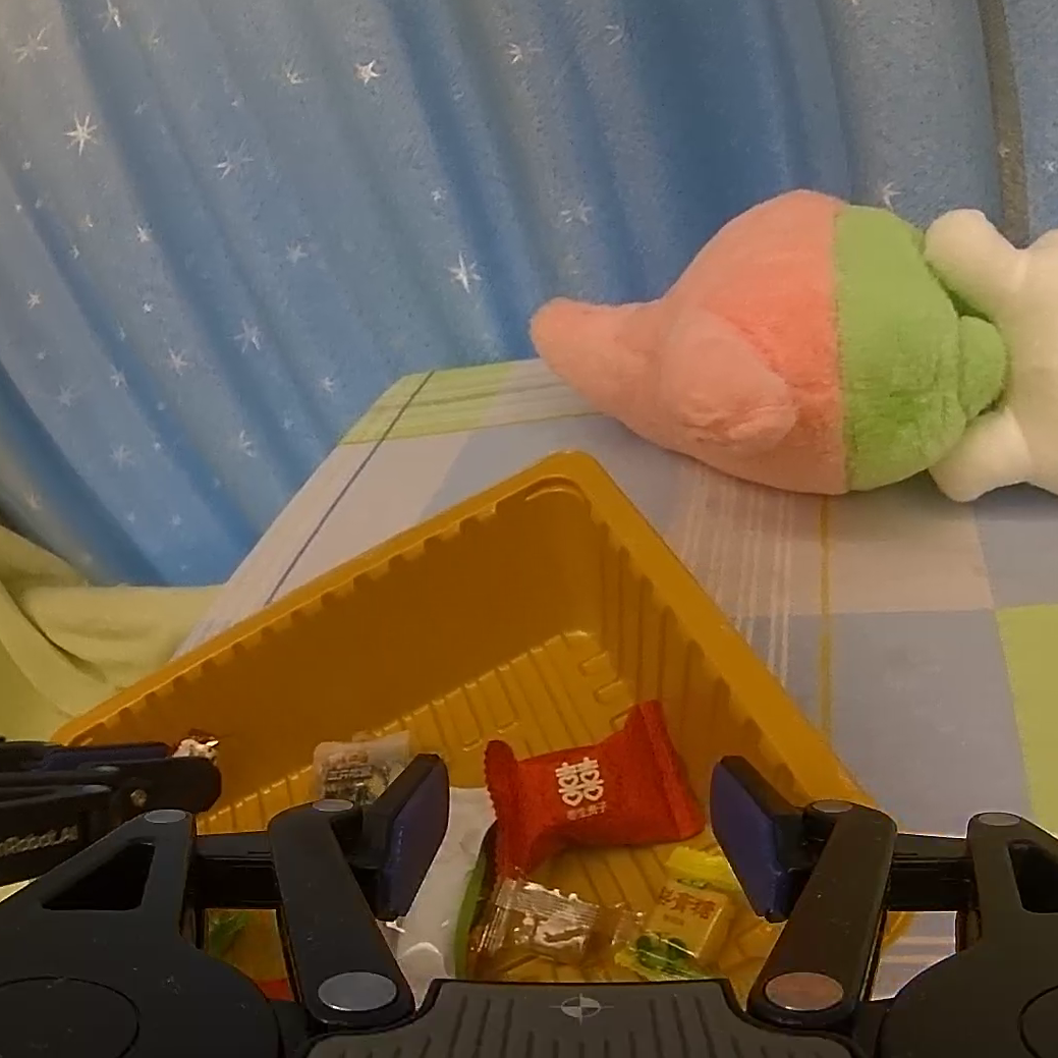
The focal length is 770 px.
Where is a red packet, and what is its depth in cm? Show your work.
Pixel: (612, 792)
Edge pixels: (494, 807), (682, 767)
Size in the image = √((682 - 494)² + (807 - 767)²) = 192 px
Real size ≈ 6.4 cm
Distance = focal length × real size / size in the image = 770 × 6.4 / 192 = 25.7 cm
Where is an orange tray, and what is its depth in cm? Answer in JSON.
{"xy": [521, 617], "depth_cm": 31.0}
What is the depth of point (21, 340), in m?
0.723
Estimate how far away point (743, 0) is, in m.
0.421
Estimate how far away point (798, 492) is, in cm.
35.6
